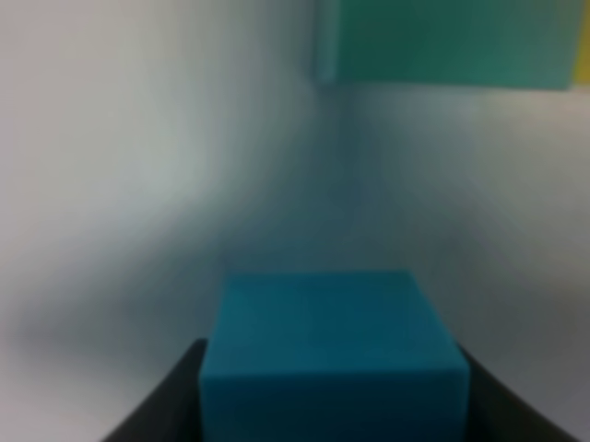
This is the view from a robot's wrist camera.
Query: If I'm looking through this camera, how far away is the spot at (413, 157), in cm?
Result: 15.6 cm
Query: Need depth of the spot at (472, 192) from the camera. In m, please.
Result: 0.159 m
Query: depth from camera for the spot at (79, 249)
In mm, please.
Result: 156 mm
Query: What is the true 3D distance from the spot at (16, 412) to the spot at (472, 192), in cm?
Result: 14.6 cm
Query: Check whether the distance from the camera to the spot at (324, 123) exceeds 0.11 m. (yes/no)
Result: yes
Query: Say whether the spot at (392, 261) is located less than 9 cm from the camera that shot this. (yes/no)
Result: no
